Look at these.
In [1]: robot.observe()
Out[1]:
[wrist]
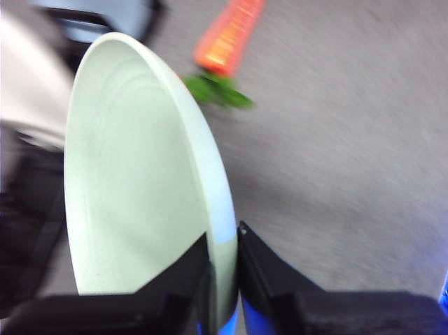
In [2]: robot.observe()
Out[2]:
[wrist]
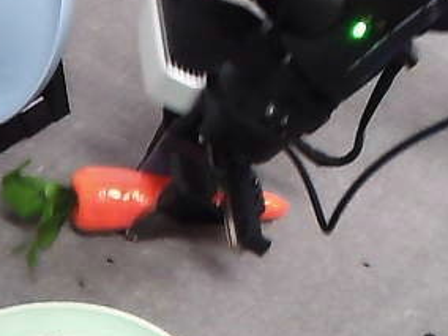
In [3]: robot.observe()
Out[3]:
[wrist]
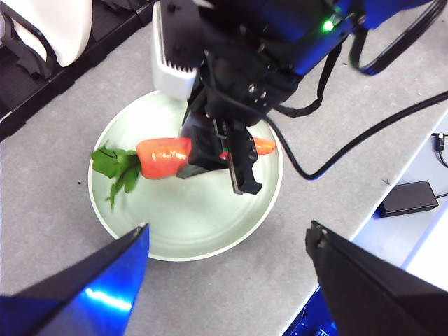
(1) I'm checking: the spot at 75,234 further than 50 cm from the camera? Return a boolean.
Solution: False
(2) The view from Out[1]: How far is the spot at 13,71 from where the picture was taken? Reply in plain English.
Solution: The estimated depth of the spot at 13,71 from the camera is 36.5 cm.
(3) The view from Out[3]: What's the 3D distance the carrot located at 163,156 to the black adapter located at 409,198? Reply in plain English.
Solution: Straight-line distance, the carrot located at 163,156 to the black adapter located at 409,198: 105.3 cm.
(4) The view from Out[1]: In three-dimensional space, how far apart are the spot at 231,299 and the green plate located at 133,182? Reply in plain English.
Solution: The segment joining the spot at 231,299 and the green plate located at 133,182 has a length of 12.4 cm.
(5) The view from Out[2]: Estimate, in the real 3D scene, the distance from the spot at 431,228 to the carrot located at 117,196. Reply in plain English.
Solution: As the crow flies, the spot at 431,228 to the carrot located at 117,196 is 21.7 cm.
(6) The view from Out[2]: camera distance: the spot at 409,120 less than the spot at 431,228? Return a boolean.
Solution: False
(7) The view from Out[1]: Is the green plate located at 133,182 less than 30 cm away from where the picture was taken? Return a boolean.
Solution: True
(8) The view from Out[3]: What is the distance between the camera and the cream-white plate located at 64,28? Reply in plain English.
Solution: The distance from the camera to the cream-white plate located at 64,28 is 38.0 cm.
